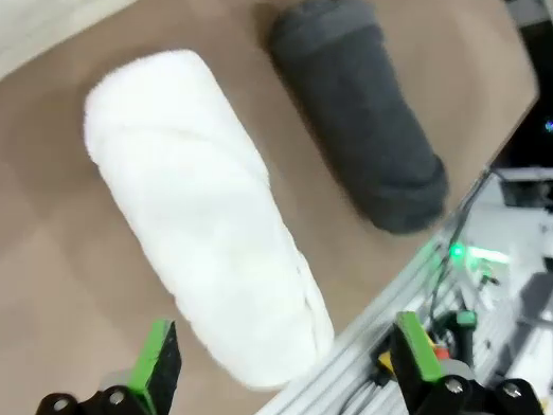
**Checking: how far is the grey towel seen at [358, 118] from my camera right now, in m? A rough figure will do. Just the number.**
0.27

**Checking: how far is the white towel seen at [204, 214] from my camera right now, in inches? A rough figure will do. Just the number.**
8

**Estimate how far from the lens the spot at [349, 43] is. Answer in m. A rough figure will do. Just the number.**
0.25

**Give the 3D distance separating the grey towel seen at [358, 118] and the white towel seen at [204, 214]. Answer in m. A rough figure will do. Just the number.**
0.14

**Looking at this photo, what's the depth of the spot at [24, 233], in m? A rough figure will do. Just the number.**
0.21

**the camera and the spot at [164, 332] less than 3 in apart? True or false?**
false

